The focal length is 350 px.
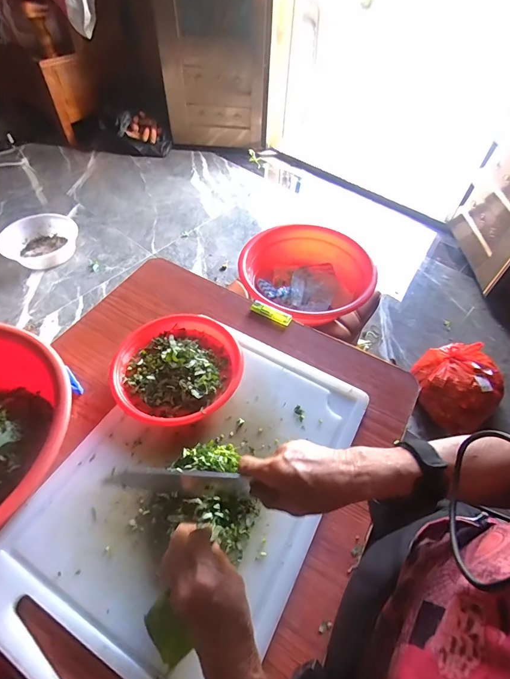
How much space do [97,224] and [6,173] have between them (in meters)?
0.73

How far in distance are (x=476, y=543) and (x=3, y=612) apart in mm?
493

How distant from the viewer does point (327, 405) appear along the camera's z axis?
1.872ft

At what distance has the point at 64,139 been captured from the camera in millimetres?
2098

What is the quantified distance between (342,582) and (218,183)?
7.293ft

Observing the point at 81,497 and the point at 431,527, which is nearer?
the point at 431,527

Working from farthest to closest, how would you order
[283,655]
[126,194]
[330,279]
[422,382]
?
[126,194] → [422,382] → [330,279] → [283,655]

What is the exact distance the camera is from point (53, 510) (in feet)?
1.50

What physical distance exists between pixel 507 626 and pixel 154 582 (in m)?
0.34

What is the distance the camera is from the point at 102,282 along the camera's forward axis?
1419 millimetres

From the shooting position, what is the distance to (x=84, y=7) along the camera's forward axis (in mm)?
1598

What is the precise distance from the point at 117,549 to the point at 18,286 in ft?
4.24

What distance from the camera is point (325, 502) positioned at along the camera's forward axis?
13.40 inches

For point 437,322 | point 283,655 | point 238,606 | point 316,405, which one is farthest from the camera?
point 437,322

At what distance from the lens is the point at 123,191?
1.93m

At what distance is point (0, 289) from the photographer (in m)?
1.36

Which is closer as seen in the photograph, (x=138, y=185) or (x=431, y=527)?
(x=431, y=527)

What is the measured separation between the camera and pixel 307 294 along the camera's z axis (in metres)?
0.91

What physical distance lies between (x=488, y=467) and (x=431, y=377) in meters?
0.88

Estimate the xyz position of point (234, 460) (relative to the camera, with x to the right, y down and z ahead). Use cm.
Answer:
(-2.8, 16.7, 49.0)

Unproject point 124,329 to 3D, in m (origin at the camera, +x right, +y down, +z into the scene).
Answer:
(-0.240, -0.018, 0.653)

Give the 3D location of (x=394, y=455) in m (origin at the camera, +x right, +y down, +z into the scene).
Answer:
(0.144, 0.119, 0.361)

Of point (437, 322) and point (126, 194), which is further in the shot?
point (126, 194)
